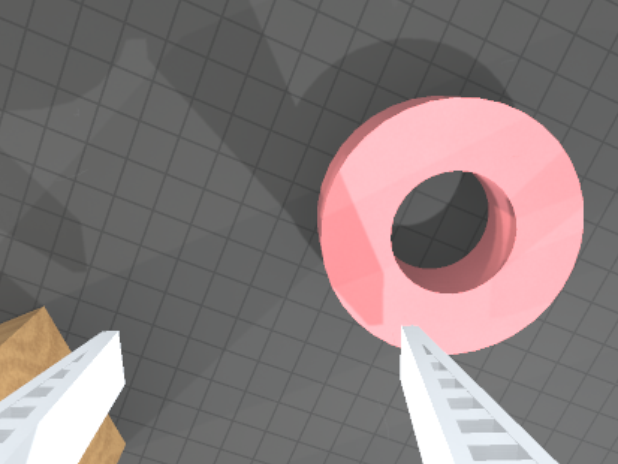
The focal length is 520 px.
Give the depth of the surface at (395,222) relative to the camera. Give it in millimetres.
149 mm
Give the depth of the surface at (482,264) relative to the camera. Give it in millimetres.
142 mm
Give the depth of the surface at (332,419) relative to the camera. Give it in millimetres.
166 mm
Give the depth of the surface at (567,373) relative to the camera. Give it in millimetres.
164 mm
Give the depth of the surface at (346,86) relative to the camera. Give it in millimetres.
138 mm
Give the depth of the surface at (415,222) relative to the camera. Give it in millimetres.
149 mm
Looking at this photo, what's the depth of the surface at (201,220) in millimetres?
147 mm
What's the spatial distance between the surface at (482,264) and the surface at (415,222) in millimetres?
22 mm
